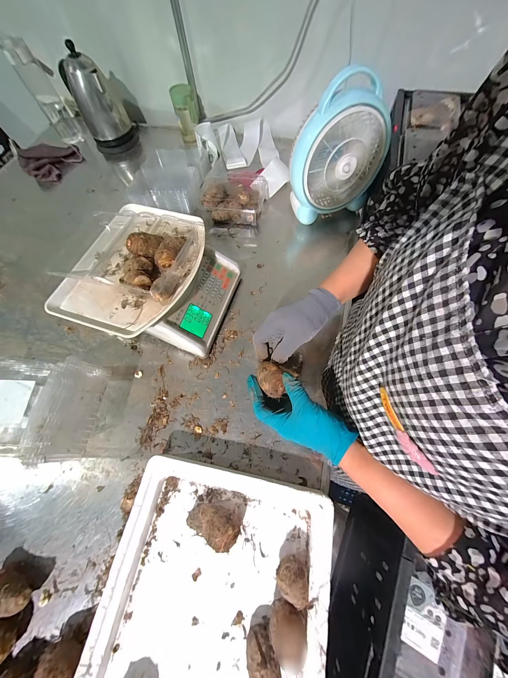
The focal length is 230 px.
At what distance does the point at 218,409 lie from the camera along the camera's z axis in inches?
17.56

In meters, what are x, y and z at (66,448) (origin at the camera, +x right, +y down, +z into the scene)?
(-0.282, 0.164, 0.345)

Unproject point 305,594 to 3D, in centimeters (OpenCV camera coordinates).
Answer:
(6.5, 32.4, 29.1)

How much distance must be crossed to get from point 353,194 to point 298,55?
1.425 feet

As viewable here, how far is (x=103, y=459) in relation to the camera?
417mm

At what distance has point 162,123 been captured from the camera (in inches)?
31.99

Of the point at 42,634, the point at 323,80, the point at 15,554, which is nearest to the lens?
the point at 42,634

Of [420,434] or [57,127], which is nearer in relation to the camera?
[420,434]

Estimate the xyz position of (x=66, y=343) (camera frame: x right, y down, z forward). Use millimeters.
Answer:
(-423, 10, 516)

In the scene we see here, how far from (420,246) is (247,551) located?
44.7cm

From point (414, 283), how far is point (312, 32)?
83.7 cm

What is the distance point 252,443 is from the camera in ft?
1.376

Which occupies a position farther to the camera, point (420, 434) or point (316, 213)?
point (316, 213)

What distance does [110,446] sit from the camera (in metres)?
0.425

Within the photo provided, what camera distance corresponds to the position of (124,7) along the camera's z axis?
1.875 ft

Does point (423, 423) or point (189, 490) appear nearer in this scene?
point (423, 423)

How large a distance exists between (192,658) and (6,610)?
25.8 centimetres

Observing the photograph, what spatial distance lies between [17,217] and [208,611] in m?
1.034

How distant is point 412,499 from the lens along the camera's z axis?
242 mm

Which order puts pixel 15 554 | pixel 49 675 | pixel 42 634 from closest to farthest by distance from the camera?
1. pixel 49 675
2. pixel 42 634
3. pixel 15 554

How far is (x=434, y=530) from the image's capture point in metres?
0.228

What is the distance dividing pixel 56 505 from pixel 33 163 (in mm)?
925

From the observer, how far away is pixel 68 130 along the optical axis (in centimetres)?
77.7
